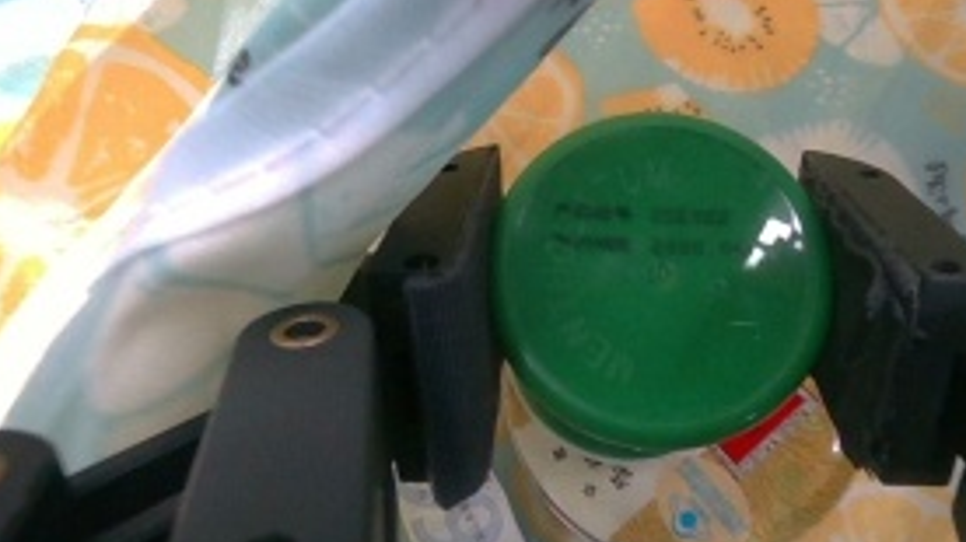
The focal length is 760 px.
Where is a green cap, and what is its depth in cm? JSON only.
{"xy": [663, 253], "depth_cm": 8.0}
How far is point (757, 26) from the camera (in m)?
0.197
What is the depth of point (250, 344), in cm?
7.2
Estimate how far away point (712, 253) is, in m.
0.080
